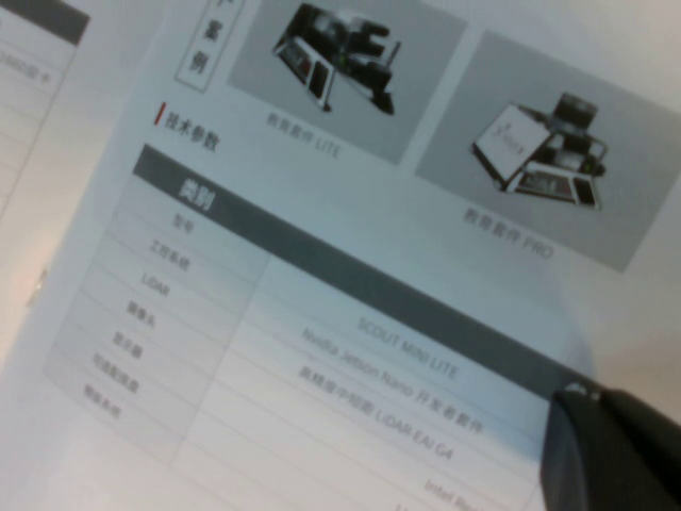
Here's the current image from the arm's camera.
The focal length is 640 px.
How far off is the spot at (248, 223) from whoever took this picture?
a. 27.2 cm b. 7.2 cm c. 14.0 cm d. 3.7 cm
c. 14.0 cm
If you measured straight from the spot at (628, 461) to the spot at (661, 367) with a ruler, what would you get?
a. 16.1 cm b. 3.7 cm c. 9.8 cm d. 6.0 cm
b. 3.7 cm
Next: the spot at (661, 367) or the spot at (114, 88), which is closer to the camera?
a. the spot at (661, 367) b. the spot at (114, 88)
a. the spot at (661, 367)
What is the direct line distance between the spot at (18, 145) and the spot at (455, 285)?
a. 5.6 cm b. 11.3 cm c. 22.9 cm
b. 11.3 cm
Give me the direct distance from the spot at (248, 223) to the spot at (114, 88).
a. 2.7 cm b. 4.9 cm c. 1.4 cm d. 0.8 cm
b. 4.9 cm
